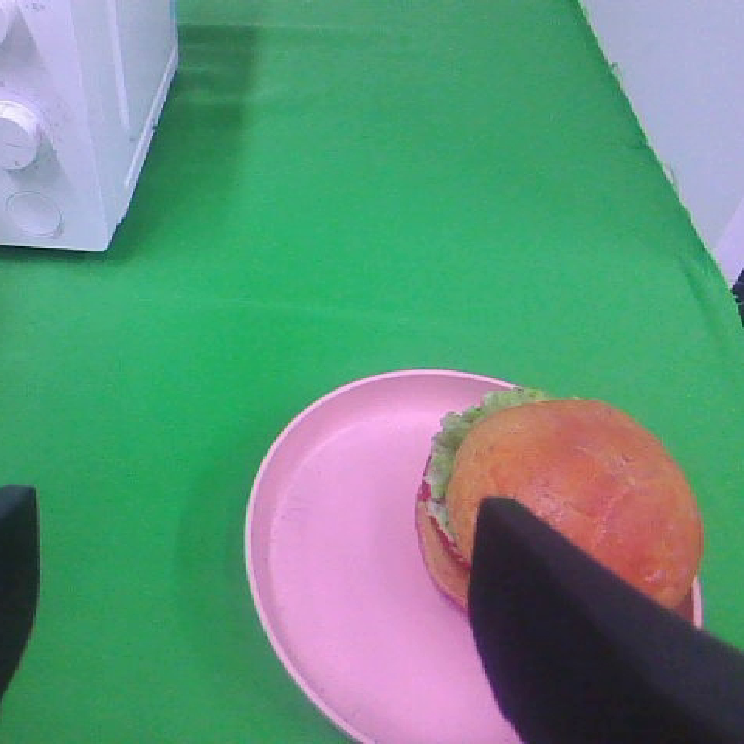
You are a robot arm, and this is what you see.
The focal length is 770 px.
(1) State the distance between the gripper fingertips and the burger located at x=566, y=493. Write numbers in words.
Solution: eight inches
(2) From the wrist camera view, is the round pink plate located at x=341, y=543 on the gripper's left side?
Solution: no
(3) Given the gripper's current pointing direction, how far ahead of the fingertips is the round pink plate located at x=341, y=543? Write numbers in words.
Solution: nine inches
